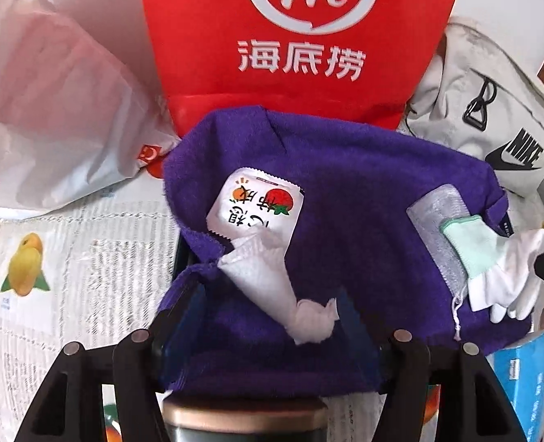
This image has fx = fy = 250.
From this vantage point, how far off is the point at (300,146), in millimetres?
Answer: 221 millimetres.
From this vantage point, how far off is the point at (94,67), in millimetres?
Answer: 123 millimetres.
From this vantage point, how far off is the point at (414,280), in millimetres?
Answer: 181 millimetres.
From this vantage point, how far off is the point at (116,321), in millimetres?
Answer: 150 millimetres.
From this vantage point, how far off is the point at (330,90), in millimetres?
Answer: 185 millimetres.
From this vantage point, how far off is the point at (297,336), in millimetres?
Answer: 141 millimetres.
